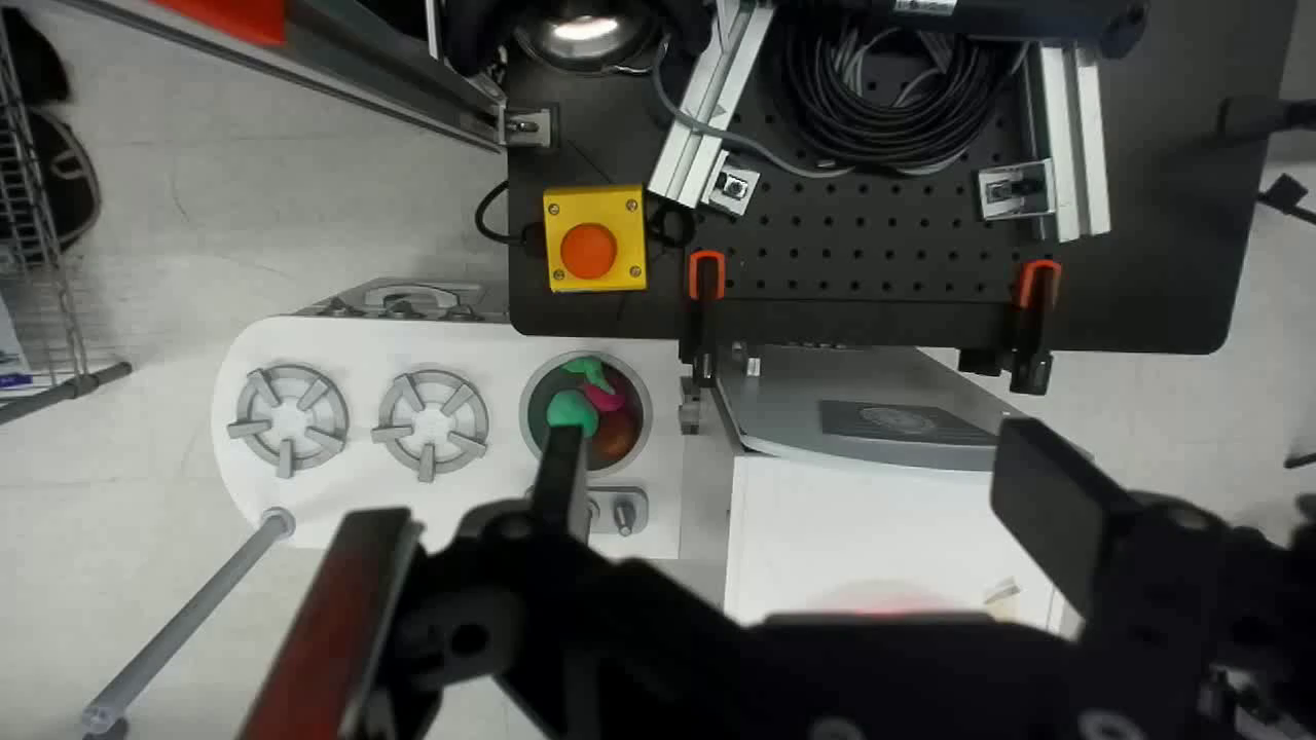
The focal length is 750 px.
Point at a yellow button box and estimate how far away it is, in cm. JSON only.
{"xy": [593, 242], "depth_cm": 52.2}
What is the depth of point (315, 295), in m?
1.367
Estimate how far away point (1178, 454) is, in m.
1.449
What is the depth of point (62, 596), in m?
1.499
